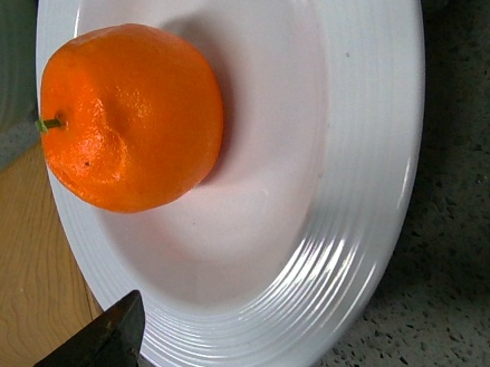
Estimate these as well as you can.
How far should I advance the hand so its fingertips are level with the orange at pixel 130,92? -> 7.3 cm.
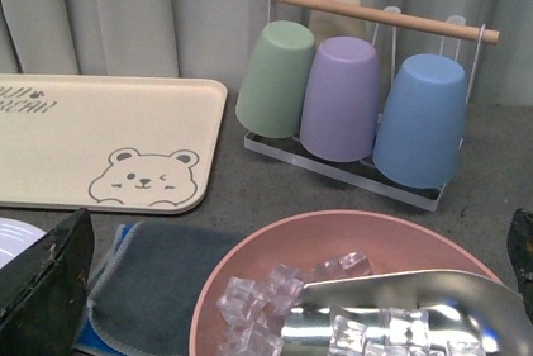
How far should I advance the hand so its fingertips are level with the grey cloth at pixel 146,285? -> 21.2 cm.
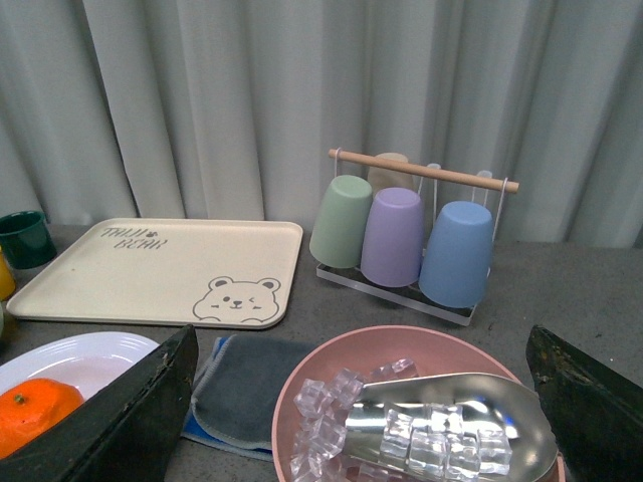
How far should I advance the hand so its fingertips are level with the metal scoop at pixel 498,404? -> 12.0 cm.
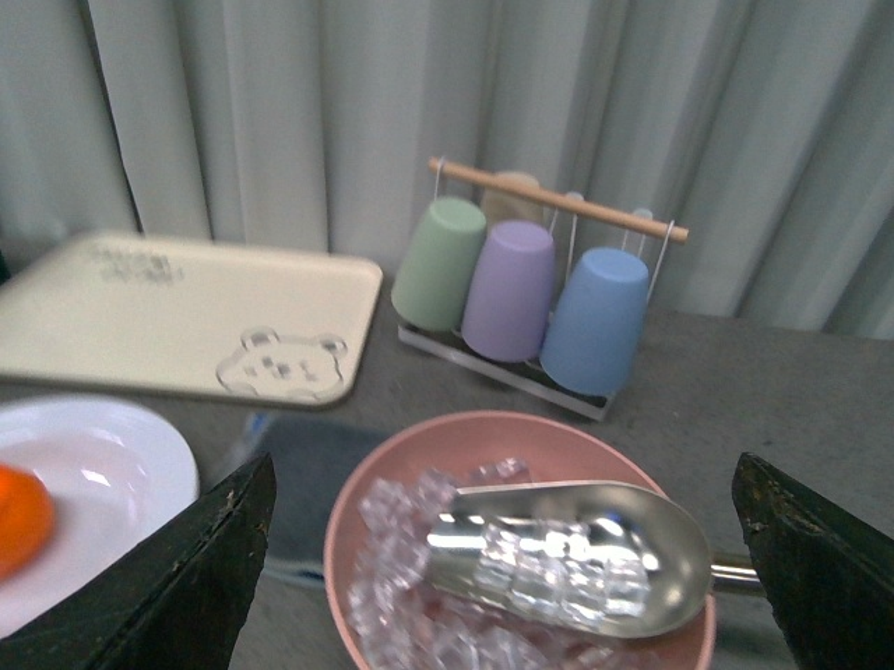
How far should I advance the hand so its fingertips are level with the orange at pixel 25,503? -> 17.2 cm.
